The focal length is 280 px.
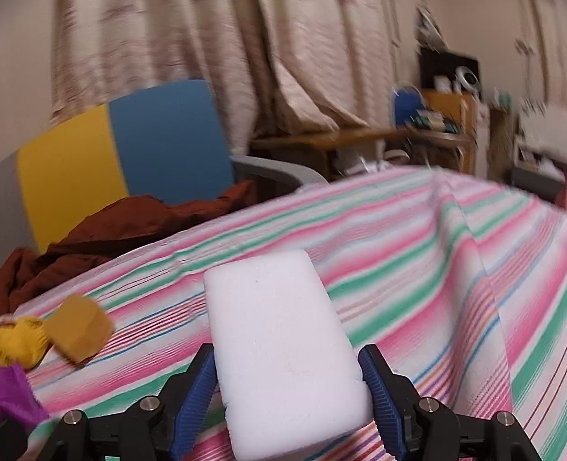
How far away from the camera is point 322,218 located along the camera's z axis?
1.175 ft

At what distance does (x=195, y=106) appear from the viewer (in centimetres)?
88.4

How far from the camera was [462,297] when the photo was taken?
15.9cm

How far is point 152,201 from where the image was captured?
50.6cm

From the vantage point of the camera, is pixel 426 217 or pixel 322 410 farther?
pixel 426 217

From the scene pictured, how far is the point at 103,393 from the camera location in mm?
147

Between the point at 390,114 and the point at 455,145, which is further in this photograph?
the point at 390,114

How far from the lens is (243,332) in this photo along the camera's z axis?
0.361 ft

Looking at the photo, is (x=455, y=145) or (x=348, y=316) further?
(x=455, y=145)

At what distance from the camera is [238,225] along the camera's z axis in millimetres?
375

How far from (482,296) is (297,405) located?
14.4 centimetres

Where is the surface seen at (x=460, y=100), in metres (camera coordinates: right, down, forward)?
(1.195, -0.957, 1.497)

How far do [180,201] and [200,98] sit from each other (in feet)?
1.264

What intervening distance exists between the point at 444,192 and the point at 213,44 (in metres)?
1.029

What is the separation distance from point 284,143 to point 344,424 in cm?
99.4

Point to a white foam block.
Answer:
[281,343]

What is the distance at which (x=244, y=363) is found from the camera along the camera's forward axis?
0.325 ft

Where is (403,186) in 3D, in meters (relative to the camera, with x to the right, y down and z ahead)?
(0.199, -0.079, 0.435)
